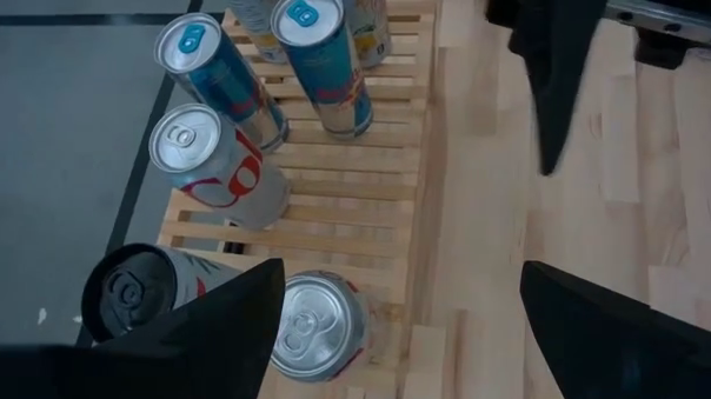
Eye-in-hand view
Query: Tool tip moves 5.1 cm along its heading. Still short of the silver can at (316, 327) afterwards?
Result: Yes
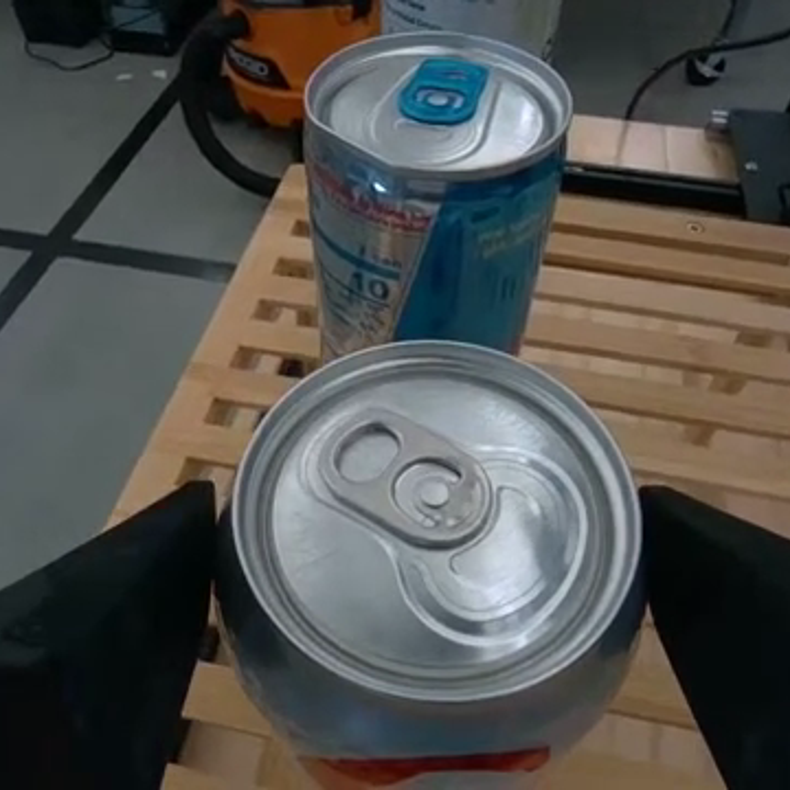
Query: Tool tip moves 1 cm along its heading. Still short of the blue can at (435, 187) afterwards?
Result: Yes
